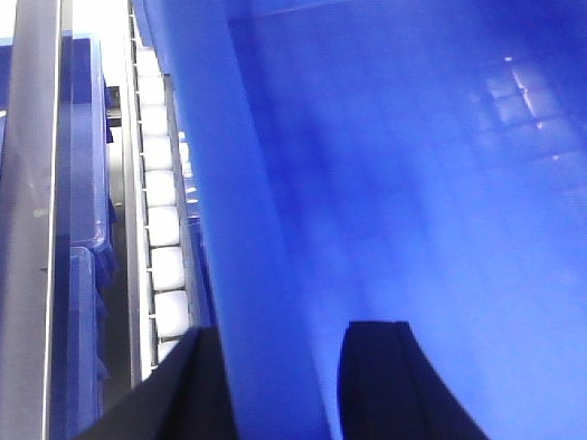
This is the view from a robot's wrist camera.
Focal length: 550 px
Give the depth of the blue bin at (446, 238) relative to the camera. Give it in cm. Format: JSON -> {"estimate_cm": 28}
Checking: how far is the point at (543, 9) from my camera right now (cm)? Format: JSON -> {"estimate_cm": 34}
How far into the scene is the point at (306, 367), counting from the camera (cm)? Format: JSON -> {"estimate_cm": 9}
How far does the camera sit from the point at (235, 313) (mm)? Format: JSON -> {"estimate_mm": 100}
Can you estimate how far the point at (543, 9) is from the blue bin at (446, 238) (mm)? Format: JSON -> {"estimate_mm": 172}
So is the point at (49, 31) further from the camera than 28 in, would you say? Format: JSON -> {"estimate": false}
